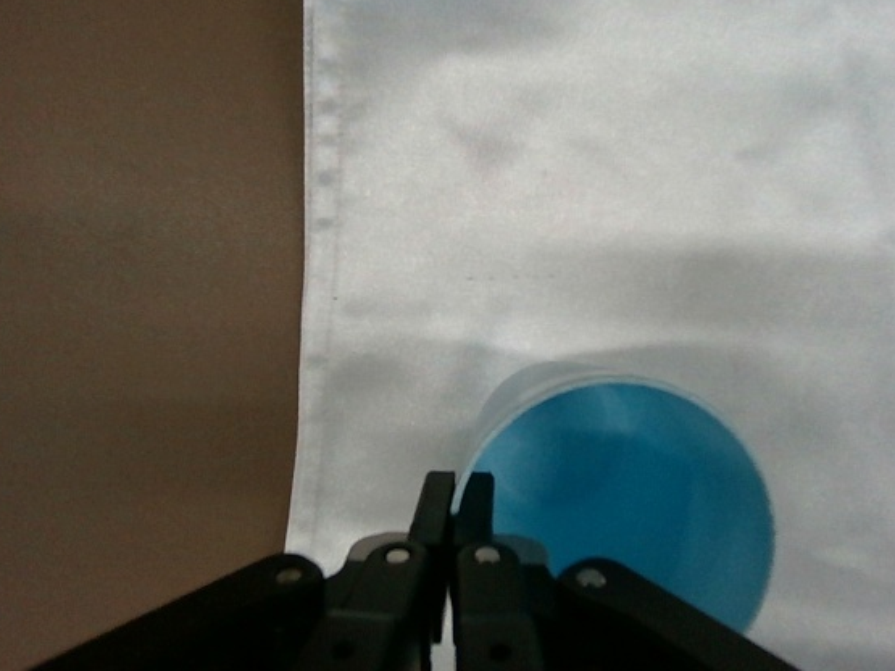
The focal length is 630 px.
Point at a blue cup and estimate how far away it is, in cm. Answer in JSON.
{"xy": [615, 468], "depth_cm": 23.1}
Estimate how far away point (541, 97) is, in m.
0.235
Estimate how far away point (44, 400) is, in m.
0.236
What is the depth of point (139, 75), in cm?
23.2
